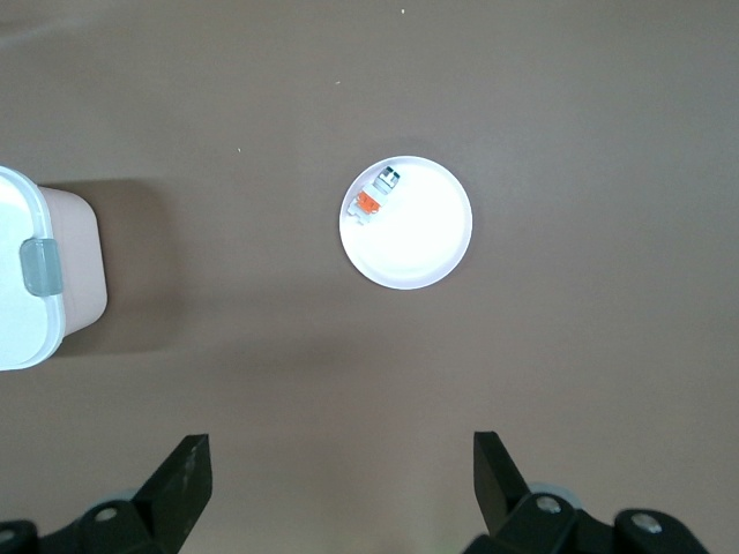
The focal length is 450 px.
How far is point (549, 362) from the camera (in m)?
0.658
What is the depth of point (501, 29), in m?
0.604
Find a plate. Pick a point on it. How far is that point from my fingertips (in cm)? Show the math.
Where the fingertips would meet: pixel (342, 441), depth ≈ 16.4 cm
Plate: pixel (413, 241), depth ≈ 63.8 cm
Ahead = object depth − fingertip depth = 63.8 − 16.4 = 47.4 cm
Right of the fingertips ≈ 7.0 cm
Down from the fingertips ≈ -11.3 cm
Distance = √(ahead² + right² + down²) = √(47.4² + 7.0² + (-11.3)²) = 49.2 cm
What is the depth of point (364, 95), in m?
0.620
